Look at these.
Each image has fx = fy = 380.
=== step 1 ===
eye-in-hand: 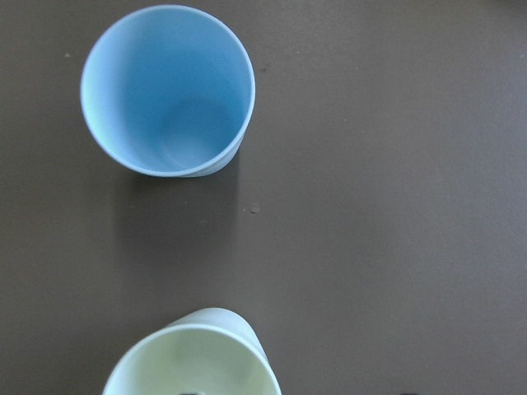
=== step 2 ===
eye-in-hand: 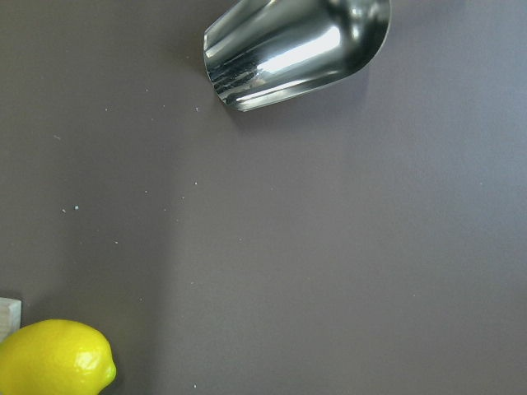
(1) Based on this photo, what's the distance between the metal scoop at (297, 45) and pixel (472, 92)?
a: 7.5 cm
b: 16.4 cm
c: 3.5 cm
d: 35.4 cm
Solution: b
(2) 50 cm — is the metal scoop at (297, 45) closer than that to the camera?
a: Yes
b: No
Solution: a
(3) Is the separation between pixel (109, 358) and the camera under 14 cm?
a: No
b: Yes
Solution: a
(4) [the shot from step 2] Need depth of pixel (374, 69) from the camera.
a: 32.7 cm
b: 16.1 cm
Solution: a
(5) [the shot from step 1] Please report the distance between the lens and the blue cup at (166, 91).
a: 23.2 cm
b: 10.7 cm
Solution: a
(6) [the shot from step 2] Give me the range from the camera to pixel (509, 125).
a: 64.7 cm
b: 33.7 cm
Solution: b
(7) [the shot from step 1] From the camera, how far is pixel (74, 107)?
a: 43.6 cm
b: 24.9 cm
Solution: b
